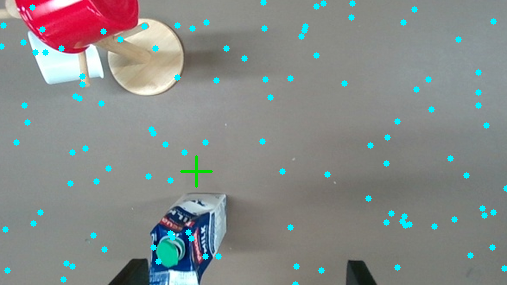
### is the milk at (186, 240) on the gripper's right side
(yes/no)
No

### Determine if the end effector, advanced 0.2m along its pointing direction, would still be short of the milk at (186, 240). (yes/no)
Yes

